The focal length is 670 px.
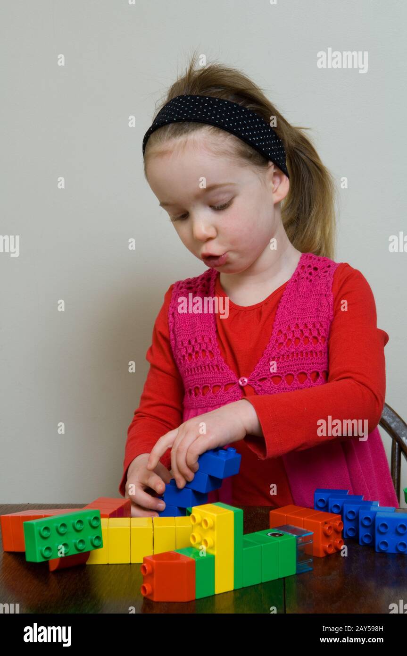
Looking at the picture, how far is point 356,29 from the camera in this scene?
5.10 feet

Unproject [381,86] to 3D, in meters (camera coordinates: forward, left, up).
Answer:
(1.56, -0.42, 0.56)

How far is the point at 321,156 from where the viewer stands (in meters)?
1.58

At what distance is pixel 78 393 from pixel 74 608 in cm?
112

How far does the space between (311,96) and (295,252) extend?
59cm

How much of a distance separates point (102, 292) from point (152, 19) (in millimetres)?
662

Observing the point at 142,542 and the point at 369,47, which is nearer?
the point at 142,542

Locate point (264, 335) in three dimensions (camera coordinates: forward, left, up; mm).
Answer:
(1093, -100, -12)

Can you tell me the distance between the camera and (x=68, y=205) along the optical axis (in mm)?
1622

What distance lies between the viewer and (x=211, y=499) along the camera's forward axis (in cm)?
107

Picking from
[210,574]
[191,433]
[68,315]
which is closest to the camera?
[210,574]

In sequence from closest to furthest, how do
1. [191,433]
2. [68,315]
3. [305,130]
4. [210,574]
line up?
[210,574]
[191,433]
[305,130]
[68,315]

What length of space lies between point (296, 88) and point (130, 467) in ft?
3.33

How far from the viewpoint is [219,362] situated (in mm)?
1081

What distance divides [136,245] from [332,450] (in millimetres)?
789

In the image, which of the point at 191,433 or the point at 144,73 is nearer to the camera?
the point at 191,433

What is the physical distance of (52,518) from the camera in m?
0.65

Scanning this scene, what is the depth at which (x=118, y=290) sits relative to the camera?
163 centimetres

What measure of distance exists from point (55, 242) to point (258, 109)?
28.2 inches

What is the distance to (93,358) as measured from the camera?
5.44 ft

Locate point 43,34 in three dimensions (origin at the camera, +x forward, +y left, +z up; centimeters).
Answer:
(161, 39, 71)

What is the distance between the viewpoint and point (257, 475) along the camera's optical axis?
1044mm
